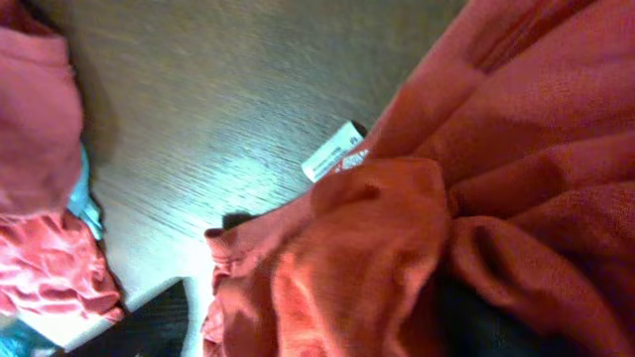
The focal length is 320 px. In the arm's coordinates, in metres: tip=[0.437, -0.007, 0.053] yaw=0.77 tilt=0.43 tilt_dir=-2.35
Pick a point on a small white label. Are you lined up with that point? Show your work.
Small white label: pixel (347, 138)
Spot straight below the gripper: (372, 200)
Gap right in the image ≈ -0.013 m
Gap up in the image ≈ 0.028 m
Image right, in the arm's axes = (cos(yaw), sin(yaw)) = (cos(0.77), sin(0.77)) = (0.718, 0.696)
Image up, in the arm's axes = (-sin(yaw), cos(yaw)) = (-0.696, 0.718)
Move = gap right · image right + gap up · image up = -0.013 · (0.718, 0.696) + 0.028 · (-0.696, 0.718) = (-0.029, 0.011) m
Target = tip + move = (0.437, -0.007) + (-0.029, 0.011) = (0.408, 0.004) m
Distance to move = √((-0.029)² + 0.011²) = 0.031 m
Lined up (within 0.02 m)? 0.031 ≥ 0.02, so no
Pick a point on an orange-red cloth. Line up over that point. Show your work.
Orange-red cloth: pixel (56, 279)
Spot straight below the gripper: (372, 200)
Gap right in the image ≈ -0.279 m
Gap up in the image ≈ -0.141 m
Image right, in the arm's axes = (cos(yaw), sin(yaw)) = (cos(0.77), sin(0.77)) = (0.718, 0.696)
Image up, in the arm's axes = (-sin(yaw), cos(yaw)) = (-0.696, 0.718)
Move = gap right · image right + gap up · image up = -0.279 · (0.718, 0.696) + (-0.141) · (-0.696, 0.718) = (-0.102, -0.295) m
Target = tip + move = (0.437, -0.007) + (-0.102, -0.295) = (0.335, -0.302) m
Distance to move = √((-0.102)² + (-0.295)²) = 0.312 m
Lined up to begin with (within 0.02 m)? 0.312 ≥ 0.02, so no
